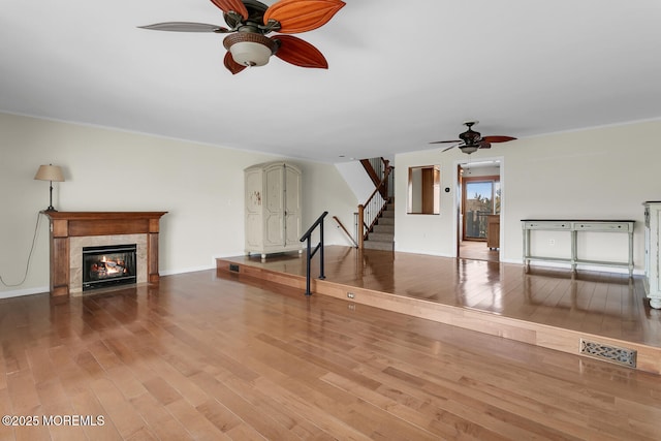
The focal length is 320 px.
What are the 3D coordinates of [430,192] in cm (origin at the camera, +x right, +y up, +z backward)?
(334, 94, -1069)

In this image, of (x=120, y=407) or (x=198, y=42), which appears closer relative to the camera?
(x=120, y=407)

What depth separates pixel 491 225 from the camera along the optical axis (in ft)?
29.1

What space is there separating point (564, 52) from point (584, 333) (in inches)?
100

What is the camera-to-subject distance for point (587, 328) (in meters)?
2.86

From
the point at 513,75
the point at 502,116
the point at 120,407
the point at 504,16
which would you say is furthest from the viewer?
the point at 502,116

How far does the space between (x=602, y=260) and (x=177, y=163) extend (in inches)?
321

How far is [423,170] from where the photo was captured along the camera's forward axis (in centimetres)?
1073

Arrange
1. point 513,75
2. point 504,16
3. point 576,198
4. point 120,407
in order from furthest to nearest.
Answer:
point 576,198 → point 513,75 → point 504,16 → point 120,407

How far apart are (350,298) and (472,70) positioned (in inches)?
124

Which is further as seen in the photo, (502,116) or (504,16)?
(502,116)

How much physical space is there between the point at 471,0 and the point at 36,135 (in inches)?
239

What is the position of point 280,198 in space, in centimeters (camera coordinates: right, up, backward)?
(-115, 50, -733)

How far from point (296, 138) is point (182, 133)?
2.17 m

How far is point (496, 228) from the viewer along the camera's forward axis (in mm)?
8766

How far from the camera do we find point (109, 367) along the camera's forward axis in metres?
2.56

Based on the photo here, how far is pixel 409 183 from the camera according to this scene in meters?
8.10

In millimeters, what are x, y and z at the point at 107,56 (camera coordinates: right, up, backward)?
(-2093, 1544, -2996)

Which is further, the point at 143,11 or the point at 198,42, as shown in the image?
the point at 198,42

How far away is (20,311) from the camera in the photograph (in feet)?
13.3

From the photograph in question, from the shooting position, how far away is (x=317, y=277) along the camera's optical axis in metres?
5.14

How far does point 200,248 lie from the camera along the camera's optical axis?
6.80 metres

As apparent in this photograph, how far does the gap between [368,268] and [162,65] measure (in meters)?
4.39
